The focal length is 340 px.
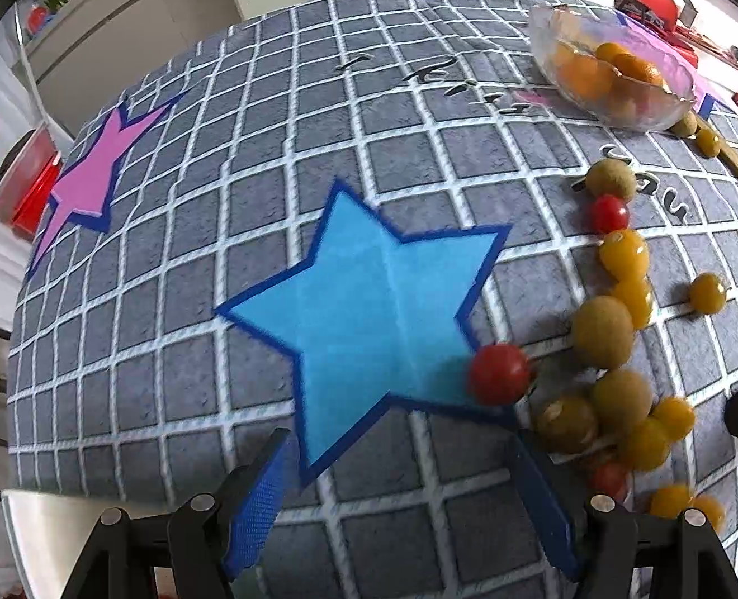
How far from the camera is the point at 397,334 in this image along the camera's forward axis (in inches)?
5.15

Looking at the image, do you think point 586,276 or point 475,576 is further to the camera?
point 586,276

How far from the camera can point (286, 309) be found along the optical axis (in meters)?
0.143

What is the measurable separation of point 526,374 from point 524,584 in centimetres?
8.3

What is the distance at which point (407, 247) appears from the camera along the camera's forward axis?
14.5cm

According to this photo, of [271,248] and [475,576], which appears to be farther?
[271,248]

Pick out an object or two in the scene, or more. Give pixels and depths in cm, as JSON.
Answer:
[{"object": "blue star", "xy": [366, 317], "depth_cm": 13.6}]

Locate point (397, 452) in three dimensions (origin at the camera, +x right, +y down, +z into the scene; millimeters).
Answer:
(10, 55, 114)

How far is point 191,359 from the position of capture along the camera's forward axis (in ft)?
0.465

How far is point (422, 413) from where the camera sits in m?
0.118

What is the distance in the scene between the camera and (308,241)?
0.505 feet

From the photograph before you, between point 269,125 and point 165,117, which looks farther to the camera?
point 165,117

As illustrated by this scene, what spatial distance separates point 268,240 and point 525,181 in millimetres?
126

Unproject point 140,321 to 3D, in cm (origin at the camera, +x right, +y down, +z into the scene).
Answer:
(-12.3, 0.8, 15.6)

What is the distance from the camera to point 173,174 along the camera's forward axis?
0.643 feet

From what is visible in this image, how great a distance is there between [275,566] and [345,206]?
0.160m

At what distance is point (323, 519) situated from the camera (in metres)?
0.108

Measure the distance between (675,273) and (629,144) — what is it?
0.303ft
